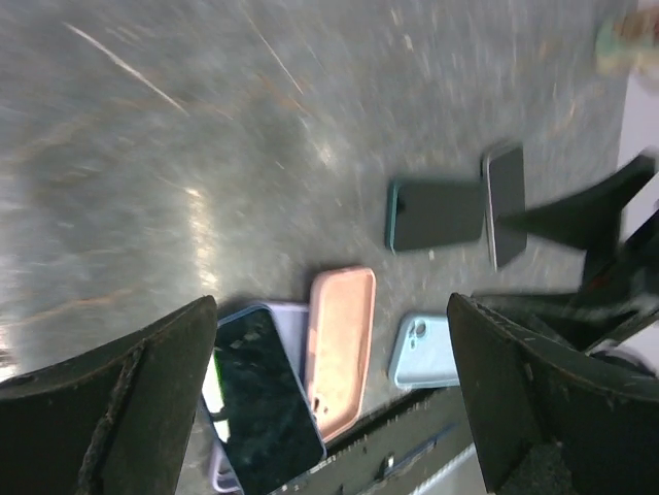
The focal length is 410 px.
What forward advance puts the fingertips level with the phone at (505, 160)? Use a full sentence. The axial distance from the jaws to the phone at (505, 160) is 29.0 centimetres.
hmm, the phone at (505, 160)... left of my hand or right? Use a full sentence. Aligning the TCP with the phone at (505, 160) requires a shift to the right.
